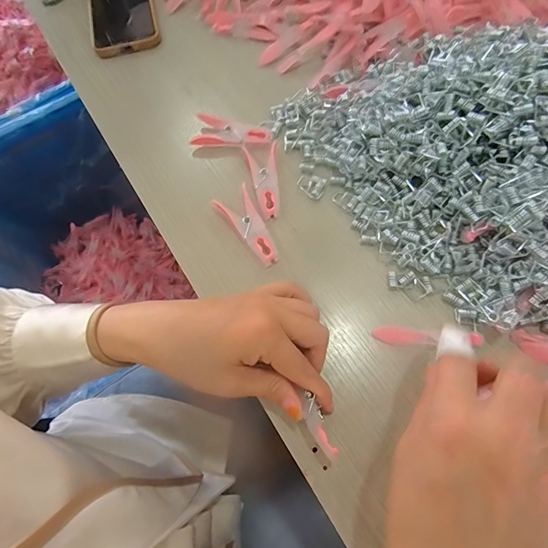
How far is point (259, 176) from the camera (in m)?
0.34
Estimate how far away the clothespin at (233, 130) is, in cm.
36.3
